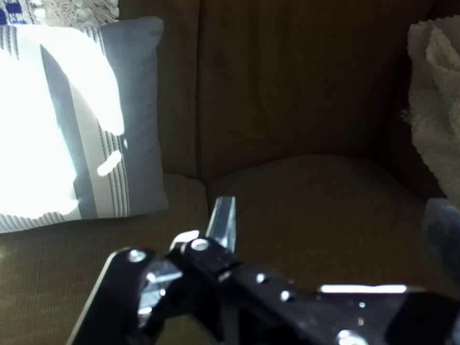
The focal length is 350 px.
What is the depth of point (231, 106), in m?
0.811
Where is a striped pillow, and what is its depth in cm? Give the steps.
Location: (140, 115)
Edges: (54, 27), (59, 222)
Size in pixels = √((59 - 54)² + (222 - 27)²) = 195 px
Physical size ≈ 28.8 cm
Distance from the camera = focal length × physical size / size in pixels = 350 × 28.8 / 195 = 51.7 cm
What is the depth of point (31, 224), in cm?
54.5
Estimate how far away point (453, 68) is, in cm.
73.7
